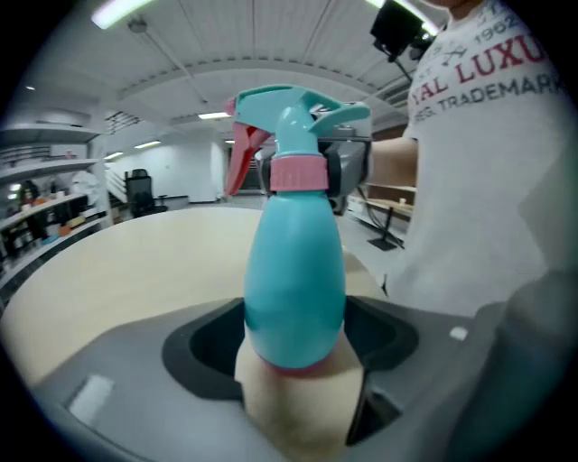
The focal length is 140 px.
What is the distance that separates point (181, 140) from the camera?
139.77 inches

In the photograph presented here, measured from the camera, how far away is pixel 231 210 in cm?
59.5

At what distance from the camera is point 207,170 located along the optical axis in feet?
14.258

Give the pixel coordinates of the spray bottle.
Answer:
(293, 290)

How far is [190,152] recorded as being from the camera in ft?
12.685

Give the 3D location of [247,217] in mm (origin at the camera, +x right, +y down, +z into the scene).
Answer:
(-172, -56, 520)

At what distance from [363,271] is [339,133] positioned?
0.763ft

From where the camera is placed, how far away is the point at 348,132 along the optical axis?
122 millimetres

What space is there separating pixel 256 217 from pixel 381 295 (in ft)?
1.557

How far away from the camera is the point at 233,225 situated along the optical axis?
0.429 metres

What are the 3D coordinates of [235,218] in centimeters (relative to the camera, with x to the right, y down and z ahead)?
(-21.4, -4.7, 49.2)

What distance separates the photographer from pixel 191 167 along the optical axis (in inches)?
161.98

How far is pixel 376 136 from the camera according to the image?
3.094 metres
